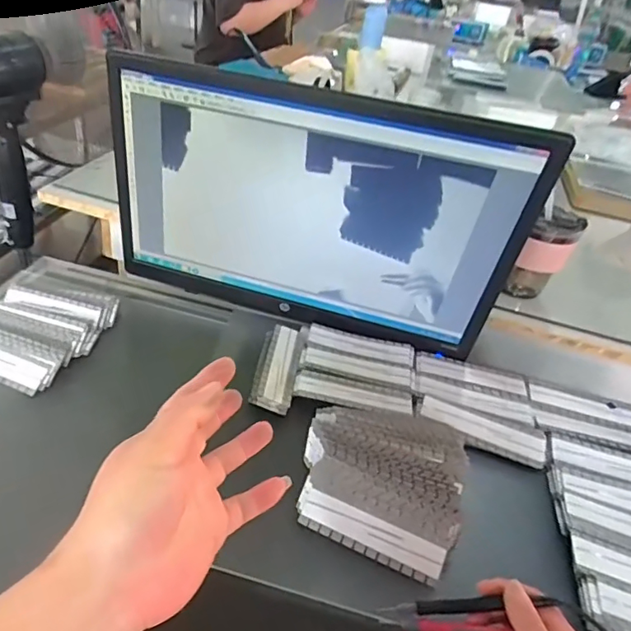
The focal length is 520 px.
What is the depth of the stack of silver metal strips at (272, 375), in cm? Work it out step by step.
Edges: (288, 327), (267, 411)
True size ~ 10.1 cm
Size in the image = sqrt((288 - 267)**2 + (411 - 327)**2) = 87 px
Depth = focal length * true size / size in the image = 520 * 10.1 / 87 = 60.4 cm
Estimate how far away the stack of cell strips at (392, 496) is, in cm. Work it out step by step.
Edges: (299, 494), (460, 526)
True size ~ 15.7 cm
Size in the image = sqrt((460 - 299)**2 + (526 - 494)**2) = 164 px
Depth = focal length * true size / size in the image = 520 * 15.7 / 164 = 49.8 cm
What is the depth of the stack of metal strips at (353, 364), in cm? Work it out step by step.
Edges: (299, 358), (414, 383)
True size ~ 14.3 cm
Size in the image = sqrt((414 - 299)**2 + (383 - 358)**2) = 118 px
Depth = focal length * true size / size in the image = 520 * 14.3 / 118 = 63.0 cm
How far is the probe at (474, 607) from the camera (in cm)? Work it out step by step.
Edges: (381, 611), (555, 598)
True size ~ 13.2 cm
Size in the image = sqrt((555 - 381)**2 + (611 - 598)**2) = 174 px
Depth = focal length * true size / size in the image = 520 * 13.2 / 174 = 39.4 cm
